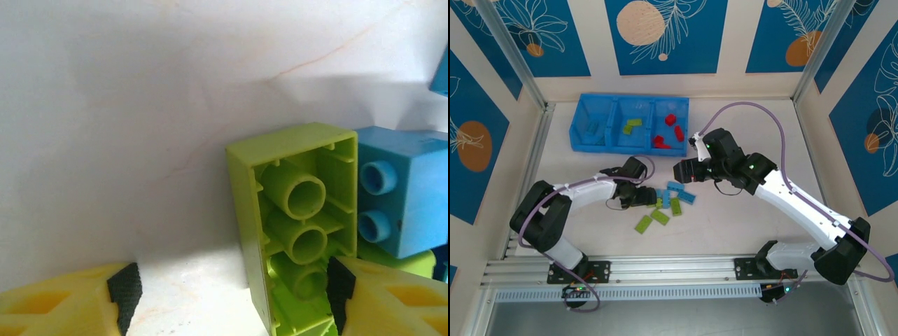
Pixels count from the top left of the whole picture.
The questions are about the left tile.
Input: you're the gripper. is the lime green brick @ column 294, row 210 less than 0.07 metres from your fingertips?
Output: Yes.
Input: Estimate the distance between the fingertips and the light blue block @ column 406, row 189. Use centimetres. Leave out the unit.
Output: 5.9
